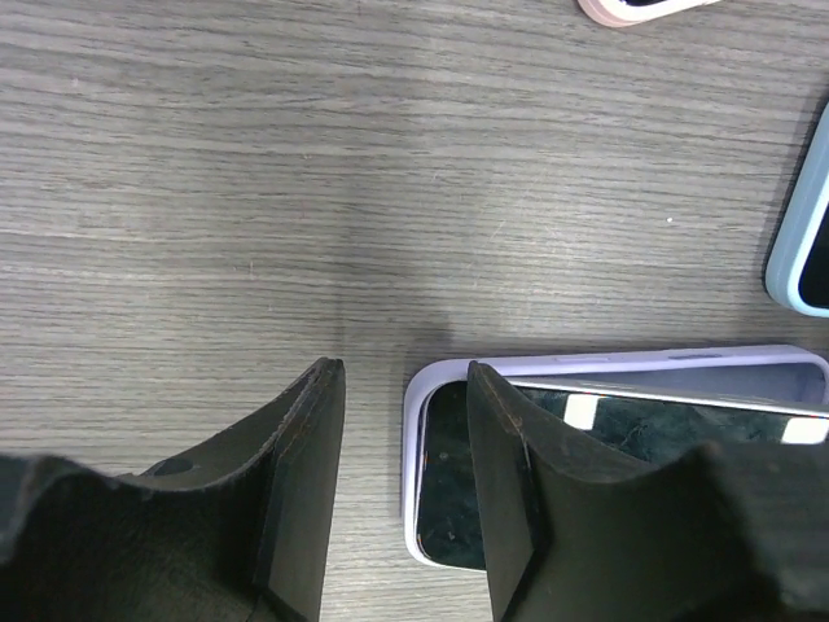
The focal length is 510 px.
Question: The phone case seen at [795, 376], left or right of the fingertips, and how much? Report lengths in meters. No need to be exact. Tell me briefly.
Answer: About 0.13 m right.

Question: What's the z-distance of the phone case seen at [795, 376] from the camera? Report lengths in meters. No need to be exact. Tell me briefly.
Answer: Roughly 0.17 m from the viewpoint.

